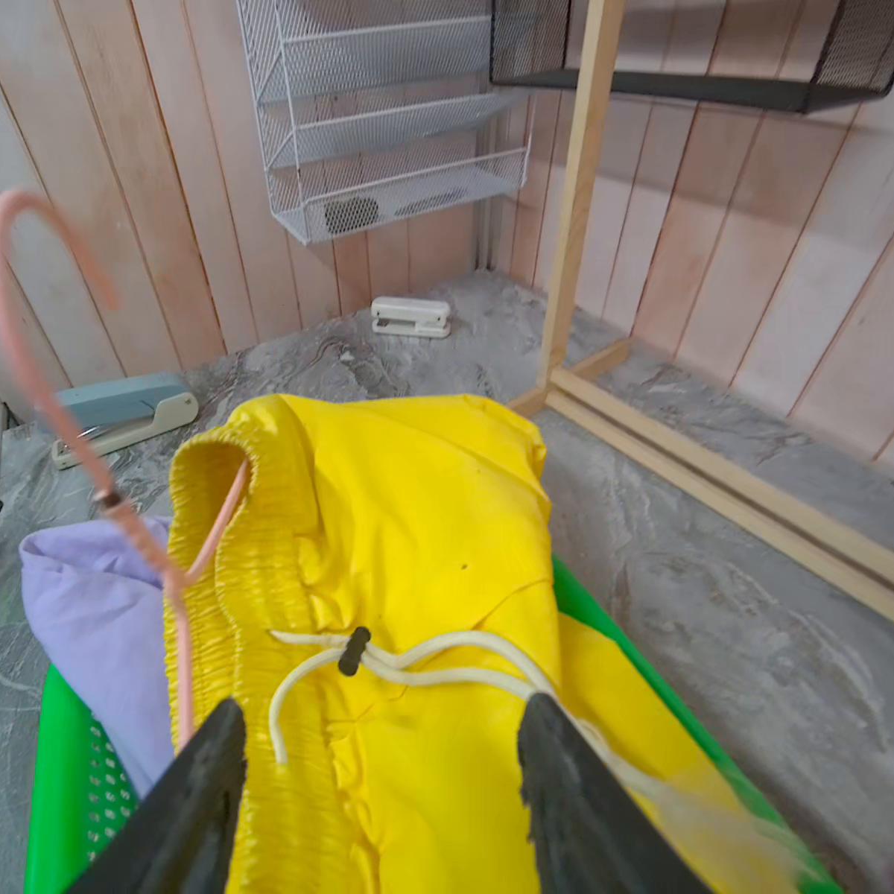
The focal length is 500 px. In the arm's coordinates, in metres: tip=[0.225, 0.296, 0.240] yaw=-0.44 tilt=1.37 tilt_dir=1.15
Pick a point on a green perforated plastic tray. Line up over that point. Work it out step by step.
Green perforated plastic tray: at (86, 799)
Going straight down, the gripper lands: below the image
Error right in the image ≈ -0.146 m
Error up in the image ≈ 0.037 m
Image right, in the arm's axes = (cos(yaw), sin(yaw)) = (cos(-0.44), sin(-0.44)) = (0.905, -0.426)
Image up, in the arm's axes = (-sin(yaw), cos(yaw)) = (0.426, 0.905)
Move = error right × image right + error up × image up = -0.146 × (0.905, -0.426) + 0.037 × (0.426, 0.905) = (-0.116, 0.096) m
New position = tip + move = (0.225, 0.296) + (-0.116, 0.096) = (0.109, 0.392) m
Distance to move = √((-0.116)² + 0.096²) = 0.151 m
Already lined up (within 0.02 m)? 0.151 ≥ 0.02, so no
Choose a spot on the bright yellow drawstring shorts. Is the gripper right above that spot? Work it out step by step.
Bright yellow drawstring shorts: at (389, 532)
Going straight down, the gripper lands: below the image
Error right in the image ≈ -0.009 m
Error up in the image ≈ 0.138 m
Image right, in the arm's axes = (cos(yaw), sin(yaw)) = (cos(-0.44), sin(-0.44)) = (0.905, -0.426)
Image up, in the arm's axes = (-sin(yaw), cos(yaw)) = (0.426, 0.905)
Move = error right × image right + error up × image up = -0.009 × (0.905, -0.426) + 0.138 × (0.426, 0.905) = (0.051, 0.129) m
New position = tip + move = (0.225, 0.296) + (0.051, 0.129) = (0.276, 0.425) m
Distance to move = √(0.051² + 0.129²) = 0.139 m
Lined up (within 0.02 m)? 0.139 ≥ 0.02, so no
